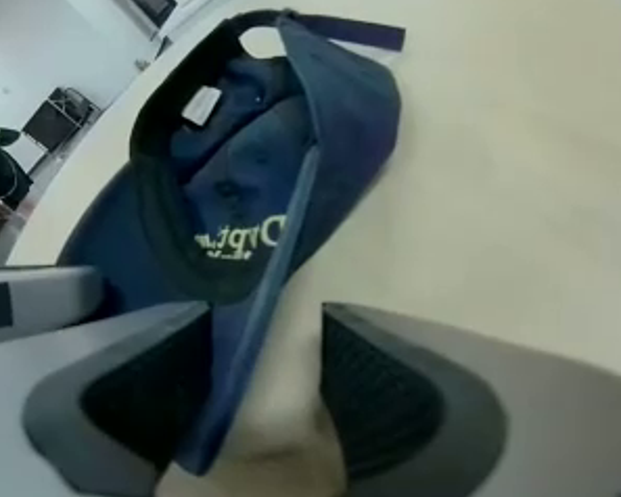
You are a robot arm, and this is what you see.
depth from camera for the point at (53, 320)
Answer in meters.
0.12
What's the camera's distance to the point at (21, 57)? Answer in meters.
2.82
How far from the camera would you say the point at (55, 72) is? Answer in meters.
3.18
For this image, determine the depth of the point at (109, 28). Answer in meters.
3.23
